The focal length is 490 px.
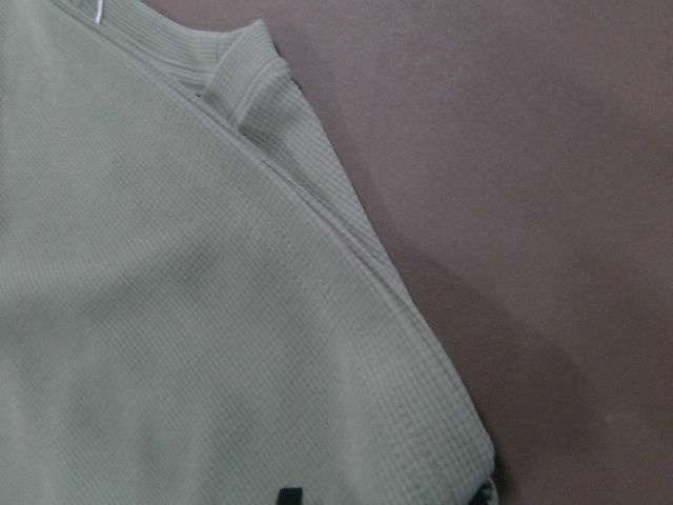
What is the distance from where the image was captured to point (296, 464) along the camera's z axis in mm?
164

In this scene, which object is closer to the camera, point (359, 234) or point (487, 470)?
point (487, 470)

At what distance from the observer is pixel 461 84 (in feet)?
0.524

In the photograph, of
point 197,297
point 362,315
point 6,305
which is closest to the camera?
point 362,315

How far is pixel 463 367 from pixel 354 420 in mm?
38

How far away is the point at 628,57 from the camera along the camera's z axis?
0.145 metres

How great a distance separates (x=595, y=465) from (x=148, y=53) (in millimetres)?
217

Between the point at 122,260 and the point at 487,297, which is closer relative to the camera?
the point at 487,297

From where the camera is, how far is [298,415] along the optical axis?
0.166 meters

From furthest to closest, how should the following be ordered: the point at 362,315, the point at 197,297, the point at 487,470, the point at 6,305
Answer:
the point at 6,305 > the point at 197,297 > the point at 362,315 > the point at 487,470

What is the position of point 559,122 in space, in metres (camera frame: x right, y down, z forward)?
(0.068, -0.039, 0.149)

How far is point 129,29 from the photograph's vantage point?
0.206m

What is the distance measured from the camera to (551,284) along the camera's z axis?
14.4 centimetres

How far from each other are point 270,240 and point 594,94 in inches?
4.49

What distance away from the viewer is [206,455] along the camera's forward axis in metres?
0.175

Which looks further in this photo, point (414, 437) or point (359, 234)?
point (359, 234)

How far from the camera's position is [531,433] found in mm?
143

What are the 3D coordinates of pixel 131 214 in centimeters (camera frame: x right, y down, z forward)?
(-8.3, -1.5, 19.5)

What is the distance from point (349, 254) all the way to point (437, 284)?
0.030 m

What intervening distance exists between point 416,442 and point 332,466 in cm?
3.5

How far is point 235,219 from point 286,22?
7.7 cm

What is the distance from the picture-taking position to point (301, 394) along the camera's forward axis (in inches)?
6.53

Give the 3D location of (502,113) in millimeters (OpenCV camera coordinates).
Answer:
(52, -44, 155)
